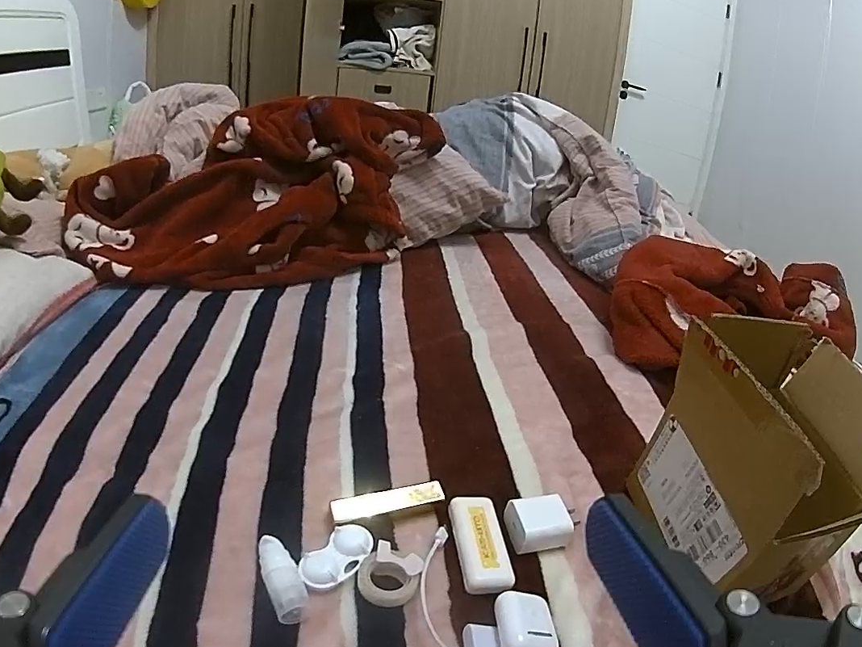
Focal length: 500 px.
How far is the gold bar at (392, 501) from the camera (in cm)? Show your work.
True size ≈ 8.9 cm
Endpoints: (332, 513), (443, 491)
Size in the image = √((443 − 332)² + (513 − 491)²) = 113 px
Depth = focal length × true size / size in the image = 500 × 8.9 / 113 = 39.4 cm
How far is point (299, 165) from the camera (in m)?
0.79
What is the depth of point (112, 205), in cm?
70.3
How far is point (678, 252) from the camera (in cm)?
65.3
